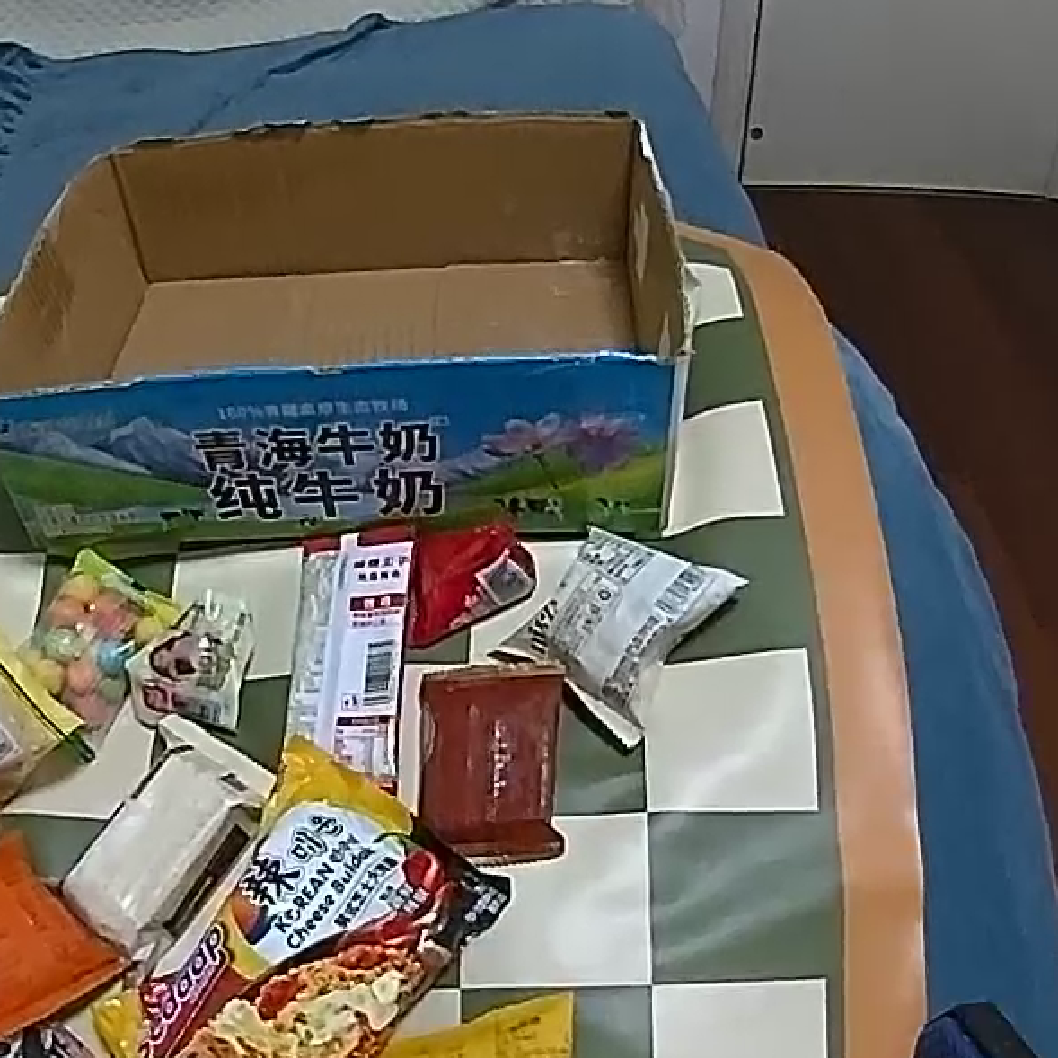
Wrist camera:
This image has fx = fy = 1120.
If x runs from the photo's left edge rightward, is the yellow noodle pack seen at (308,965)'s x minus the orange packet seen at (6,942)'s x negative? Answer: no
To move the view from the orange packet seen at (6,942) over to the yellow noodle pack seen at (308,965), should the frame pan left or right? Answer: right
